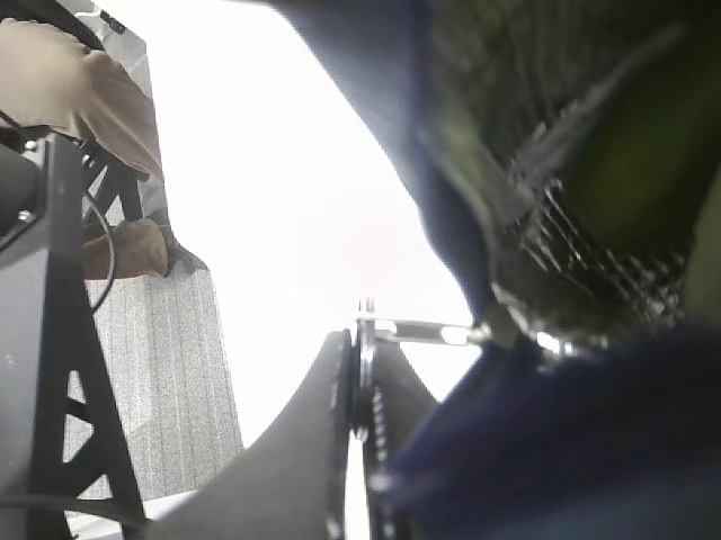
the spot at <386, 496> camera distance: 7 cm.
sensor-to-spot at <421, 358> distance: 20 cm.
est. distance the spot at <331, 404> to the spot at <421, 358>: 12 cm.
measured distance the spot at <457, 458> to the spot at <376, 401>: 2 cm.
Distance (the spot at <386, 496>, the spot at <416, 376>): 3 cm.
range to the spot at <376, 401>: 9 cm.
